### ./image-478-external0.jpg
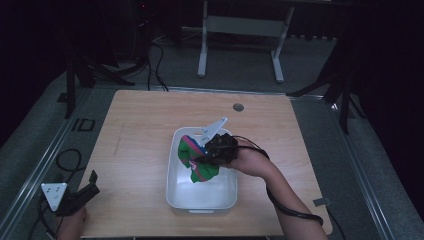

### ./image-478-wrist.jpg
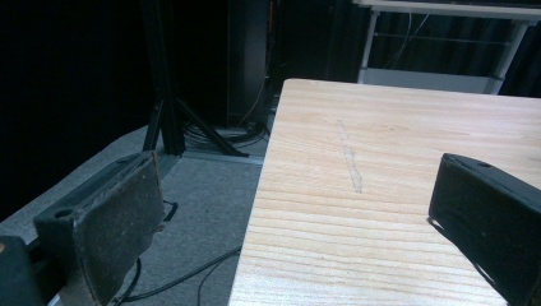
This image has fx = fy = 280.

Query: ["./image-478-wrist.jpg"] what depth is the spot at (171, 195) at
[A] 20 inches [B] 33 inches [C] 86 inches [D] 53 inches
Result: B
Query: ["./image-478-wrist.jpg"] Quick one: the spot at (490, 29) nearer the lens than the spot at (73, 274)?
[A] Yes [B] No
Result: B
